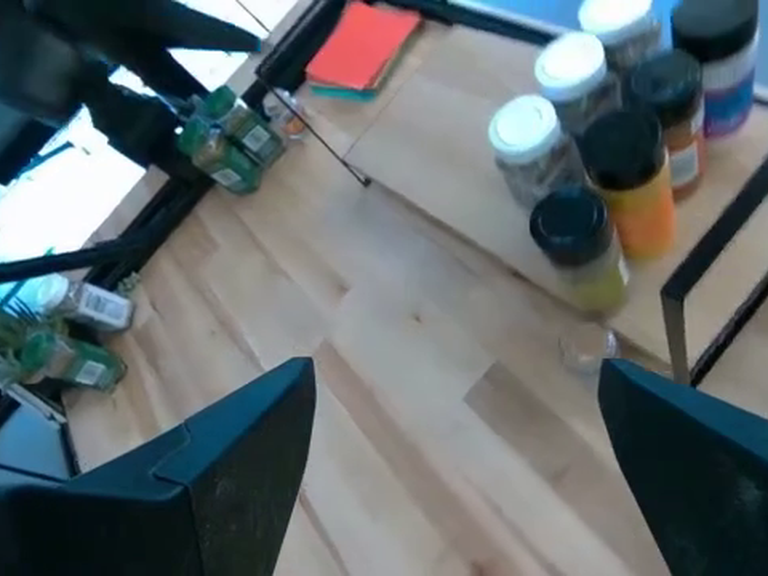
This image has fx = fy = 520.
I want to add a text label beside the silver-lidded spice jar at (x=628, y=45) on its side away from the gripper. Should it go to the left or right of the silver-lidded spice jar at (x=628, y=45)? right
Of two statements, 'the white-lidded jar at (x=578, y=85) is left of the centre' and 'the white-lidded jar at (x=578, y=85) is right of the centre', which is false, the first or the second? the first
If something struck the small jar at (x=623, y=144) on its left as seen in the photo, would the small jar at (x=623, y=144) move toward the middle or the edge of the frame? the edge
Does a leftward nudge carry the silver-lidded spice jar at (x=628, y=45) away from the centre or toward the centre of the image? toward the centre
